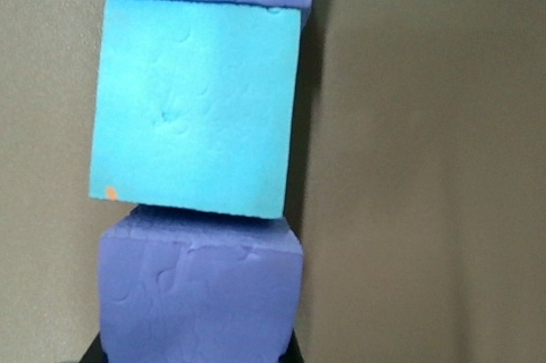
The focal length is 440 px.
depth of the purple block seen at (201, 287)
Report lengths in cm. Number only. 12.6
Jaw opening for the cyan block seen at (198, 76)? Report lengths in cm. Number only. 5.7
